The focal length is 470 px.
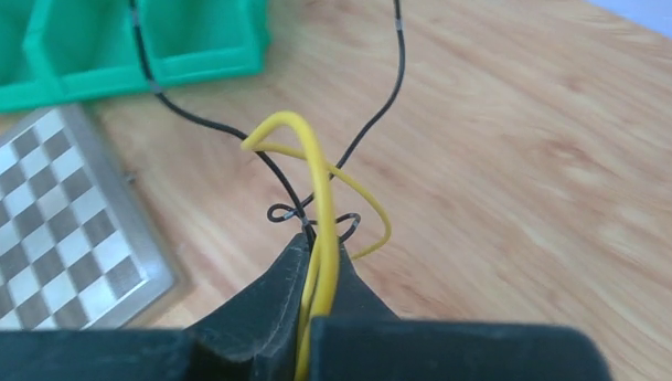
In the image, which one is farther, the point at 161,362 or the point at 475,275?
the point at 475,275

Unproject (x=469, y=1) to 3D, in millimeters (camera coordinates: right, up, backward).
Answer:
(139, 196, -491)

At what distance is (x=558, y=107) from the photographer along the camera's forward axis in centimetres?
42.8

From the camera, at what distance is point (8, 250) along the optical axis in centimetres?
46.6

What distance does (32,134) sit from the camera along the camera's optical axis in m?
0.518

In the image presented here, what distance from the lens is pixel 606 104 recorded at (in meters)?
0.419

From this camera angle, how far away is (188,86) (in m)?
0.529

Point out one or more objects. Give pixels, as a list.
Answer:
- yellow cable [308,148]
- dark cable [403,57]

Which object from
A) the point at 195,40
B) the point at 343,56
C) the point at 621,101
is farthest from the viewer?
the point at 195,40

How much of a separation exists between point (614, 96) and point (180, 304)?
1.423ft

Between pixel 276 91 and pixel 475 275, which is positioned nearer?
pixel 475 275

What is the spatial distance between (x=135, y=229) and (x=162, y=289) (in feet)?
0.229

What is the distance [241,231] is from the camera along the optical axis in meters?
0.448

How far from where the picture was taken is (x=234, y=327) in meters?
0.078

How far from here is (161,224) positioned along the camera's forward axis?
46.9cm

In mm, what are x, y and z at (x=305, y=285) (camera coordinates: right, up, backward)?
(-7, -20, -101)

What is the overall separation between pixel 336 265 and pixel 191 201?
38.9 cm

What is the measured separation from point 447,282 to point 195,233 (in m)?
0.240
